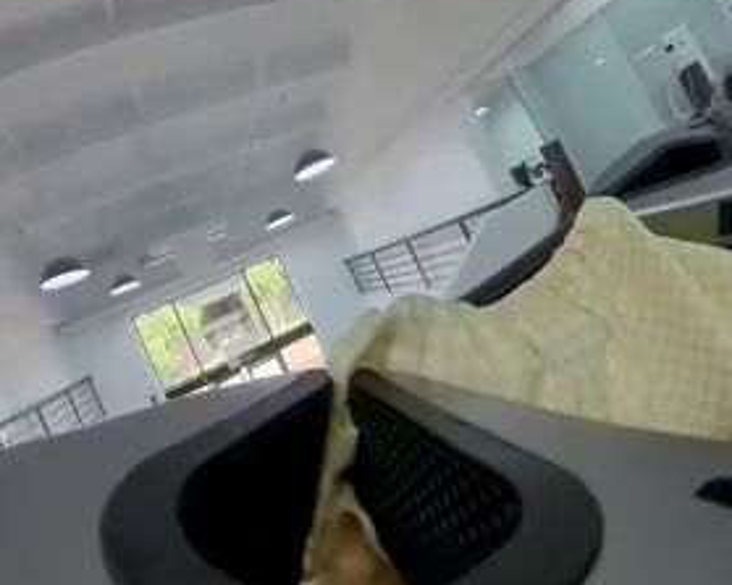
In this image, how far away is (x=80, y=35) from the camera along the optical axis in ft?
7.69

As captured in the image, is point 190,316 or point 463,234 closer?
point 463,234

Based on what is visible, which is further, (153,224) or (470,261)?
(153,224)

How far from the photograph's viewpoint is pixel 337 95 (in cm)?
584.2

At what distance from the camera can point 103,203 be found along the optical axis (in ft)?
16.45

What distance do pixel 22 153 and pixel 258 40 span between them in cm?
310.5

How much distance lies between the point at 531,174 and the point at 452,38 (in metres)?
2.38

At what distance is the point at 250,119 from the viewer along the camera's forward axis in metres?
5.10

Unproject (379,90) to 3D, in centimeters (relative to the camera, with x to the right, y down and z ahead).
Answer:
(21.8, -272.8, 489.6)

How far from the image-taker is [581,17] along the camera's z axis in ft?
12.11

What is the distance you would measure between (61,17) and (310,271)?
580.4 centimetres

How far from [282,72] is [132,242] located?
429.6cm

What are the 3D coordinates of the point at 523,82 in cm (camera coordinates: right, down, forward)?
(226.2, -277.4, 475.9)

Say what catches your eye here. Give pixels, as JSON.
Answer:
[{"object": "cloth", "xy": [728, 339]}]

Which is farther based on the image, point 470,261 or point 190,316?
point 190,316

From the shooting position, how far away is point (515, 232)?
330.2 centimetres

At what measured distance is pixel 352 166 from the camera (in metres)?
6.71

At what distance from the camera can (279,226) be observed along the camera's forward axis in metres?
7.25
